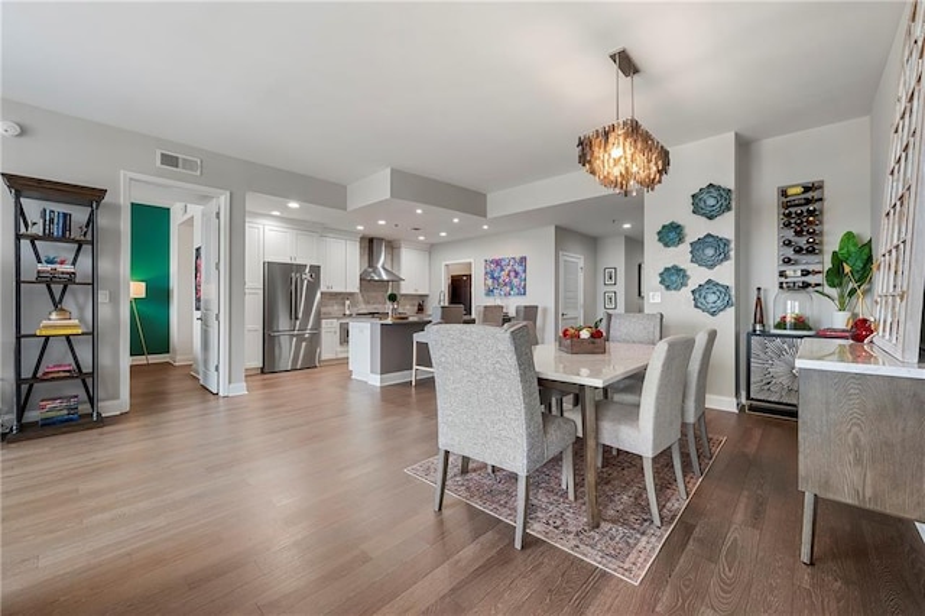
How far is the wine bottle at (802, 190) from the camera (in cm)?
374.6
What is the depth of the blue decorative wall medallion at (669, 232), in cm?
408.2
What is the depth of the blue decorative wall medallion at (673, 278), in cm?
406.6
